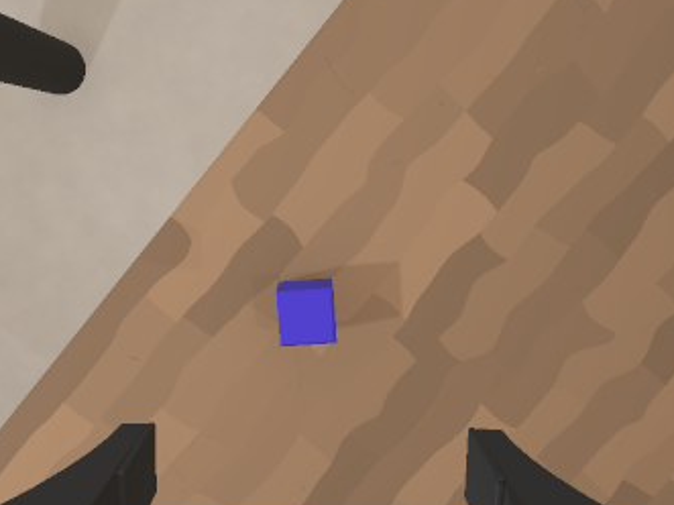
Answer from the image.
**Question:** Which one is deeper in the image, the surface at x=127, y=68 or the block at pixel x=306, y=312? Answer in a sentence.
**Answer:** In terms of distance to the camera, between the block at pixel x=306, y=312 and the surface at x=127, y=68 the larger belongs to the surface at x=127, y=68.

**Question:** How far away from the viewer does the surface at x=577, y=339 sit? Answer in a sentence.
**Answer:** The surface at x=577, y=339 sits 32.7 centimetres from the camera.

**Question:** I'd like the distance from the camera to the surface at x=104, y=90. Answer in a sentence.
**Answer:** From the viewpoint of this photo, the surface at x=104, y=90 is 115.5 centimetres away.

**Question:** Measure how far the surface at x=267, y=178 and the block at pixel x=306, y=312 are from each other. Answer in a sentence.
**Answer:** The block at pixel x=306, y=312 lies at a distance from the surface at x=267, y=178 of about 6.6 centimetres.

